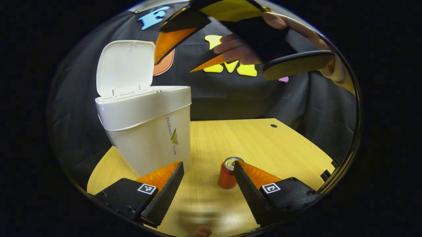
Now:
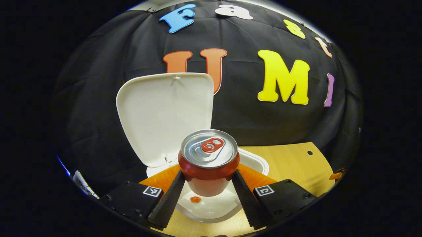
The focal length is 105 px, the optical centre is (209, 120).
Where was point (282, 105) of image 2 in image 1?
[228, 76]
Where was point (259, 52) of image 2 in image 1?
[205, 36]
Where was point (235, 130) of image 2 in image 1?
hidden
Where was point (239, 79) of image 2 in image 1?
[187, 57]
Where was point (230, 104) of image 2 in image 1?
[180, 77]
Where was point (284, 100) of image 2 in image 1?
[229, 71]
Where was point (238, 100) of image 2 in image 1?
[186, 73]
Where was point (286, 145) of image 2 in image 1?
[245, 118]
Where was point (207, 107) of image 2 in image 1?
[150, 62]
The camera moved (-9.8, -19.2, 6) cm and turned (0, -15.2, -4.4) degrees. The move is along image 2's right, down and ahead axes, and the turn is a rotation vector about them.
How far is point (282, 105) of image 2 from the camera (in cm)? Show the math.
Same point in image 1: (228, 76)
Lens distortion: too large to triangulate
Depth by eye ≈ 44.7 cm
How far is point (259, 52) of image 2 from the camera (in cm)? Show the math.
Same point in image 1: (205, 36)
Lens distortion: too large to triangulate
Depth by eye ≈ 35.6 cm
